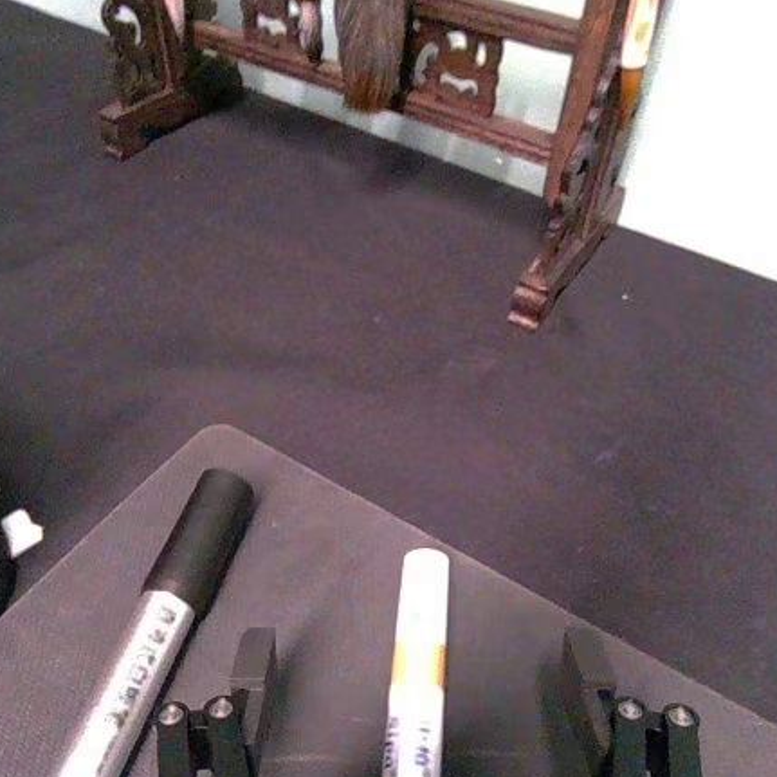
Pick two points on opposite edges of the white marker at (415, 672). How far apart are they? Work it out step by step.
Physical size ~ 1.5 cm
Opposite edges: (391, 671), (443, 675)
Size in the image = sqrt((443 - 391)**2 + (675 - 671)**2) = 52 px
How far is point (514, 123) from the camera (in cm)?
30.6
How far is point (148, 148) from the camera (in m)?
0.40
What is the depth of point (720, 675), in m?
0.21
